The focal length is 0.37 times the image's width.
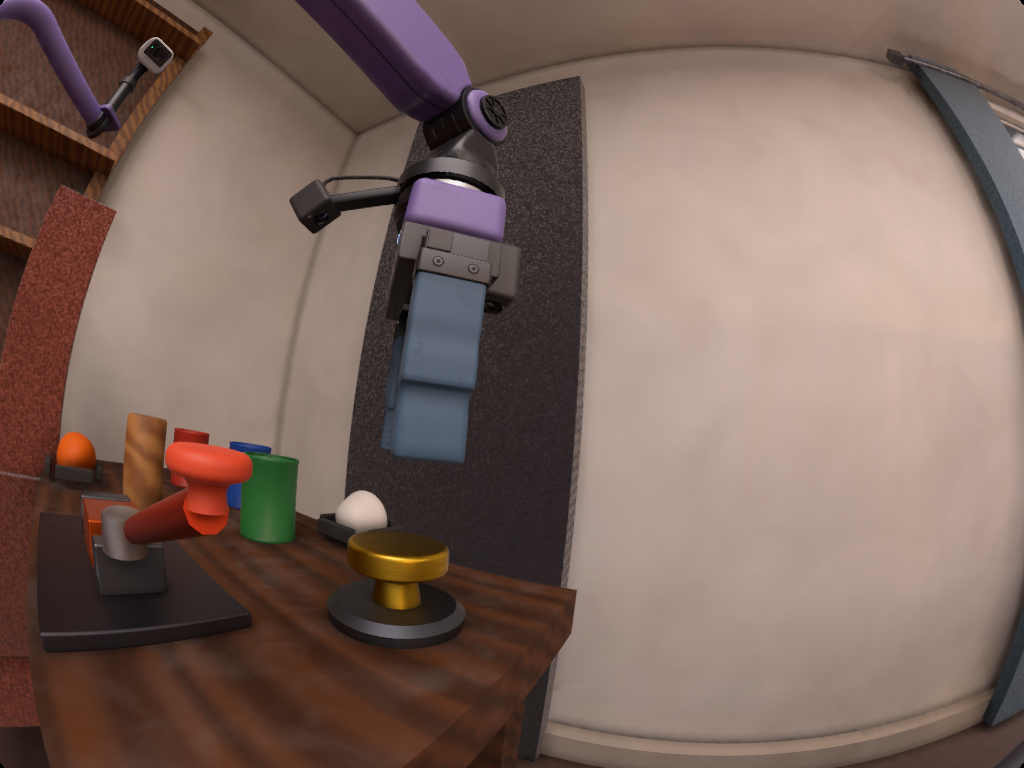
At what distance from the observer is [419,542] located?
0.26 meters

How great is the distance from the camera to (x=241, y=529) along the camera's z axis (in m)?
0.34

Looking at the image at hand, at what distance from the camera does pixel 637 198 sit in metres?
1.08

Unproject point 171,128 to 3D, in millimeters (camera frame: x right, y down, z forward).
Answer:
(-1387, -1041, 863)

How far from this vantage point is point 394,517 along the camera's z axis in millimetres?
1065

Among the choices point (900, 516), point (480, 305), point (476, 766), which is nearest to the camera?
point (480, 305)

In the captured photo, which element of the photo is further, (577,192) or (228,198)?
(228,198)

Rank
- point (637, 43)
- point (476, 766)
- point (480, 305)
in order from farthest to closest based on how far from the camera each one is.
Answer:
point (637, 43) → point (476, 766) → point (480, 305)

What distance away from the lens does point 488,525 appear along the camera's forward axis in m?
0.94

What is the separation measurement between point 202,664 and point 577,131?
1437 millimetres

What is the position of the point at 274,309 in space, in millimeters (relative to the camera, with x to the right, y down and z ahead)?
(-1103, -346, 1525)

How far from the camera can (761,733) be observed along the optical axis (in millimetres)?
601

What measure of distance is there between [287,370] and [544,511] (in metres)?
1.40

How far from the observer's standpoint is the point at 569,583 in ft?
3.10

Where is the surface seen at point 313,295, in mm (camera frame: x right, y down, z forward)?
(-950, -424, 1636)

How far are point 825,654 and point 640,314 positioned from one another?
44.42 inches

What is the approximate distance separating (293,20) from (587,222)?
1.71 meters

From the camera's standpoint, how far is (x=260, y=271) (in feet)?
4.70

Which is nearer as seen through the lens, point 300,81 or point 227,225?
point 227,225

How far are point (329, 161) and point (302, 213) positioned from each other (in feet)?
6.87

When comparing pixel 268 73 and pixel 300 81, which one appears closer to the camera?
pixel 268 73

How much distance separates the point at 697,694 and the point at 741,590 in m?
0.34

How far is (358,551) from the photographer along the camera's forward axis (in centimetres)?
22.0
